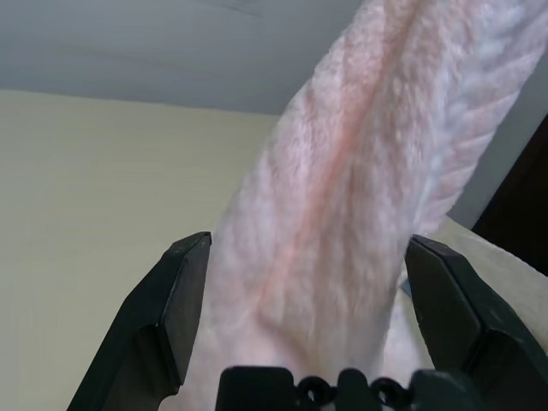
Say the depth of the surface at 243,61. (Unit: millimeters) The surface at 243,61 has a depth from the camera of 1270mm.
Please report the distance between the lens and the surface at 516,230. (Unit: millimeters) The surface at 516,230 lies at roughly 1776mm from the camera.
What distance separates the surface at 173,136 from the camera, in millimeters? The depth of the surface at 173,136 is 748mm.
